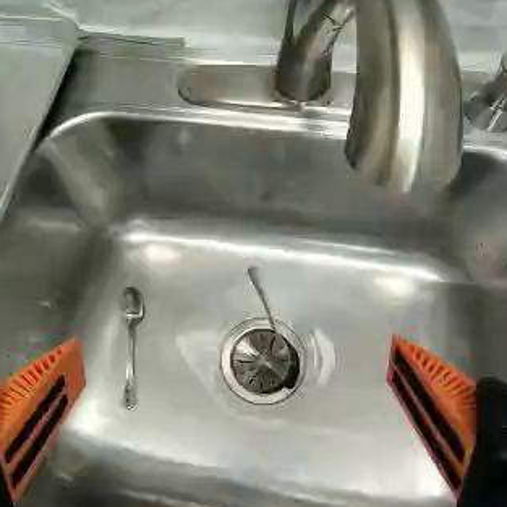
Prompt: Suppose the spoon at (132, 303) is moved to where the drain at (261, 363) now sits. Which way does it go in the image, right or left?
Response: Right.

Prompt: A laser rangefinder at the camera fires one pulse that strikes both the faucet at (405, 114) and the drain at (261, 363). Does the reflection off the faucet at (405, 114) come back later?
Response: No.

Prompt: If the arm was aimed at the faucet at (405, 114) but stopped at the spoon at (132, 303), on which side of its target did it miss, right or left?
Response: Left.

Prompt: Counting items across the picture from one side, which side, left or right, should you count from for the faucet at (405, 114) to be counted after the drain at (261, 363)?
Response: Left.

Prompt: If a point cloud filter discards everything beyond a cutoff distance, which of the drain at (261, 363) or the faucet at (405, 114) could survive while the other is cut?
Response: The faucet.

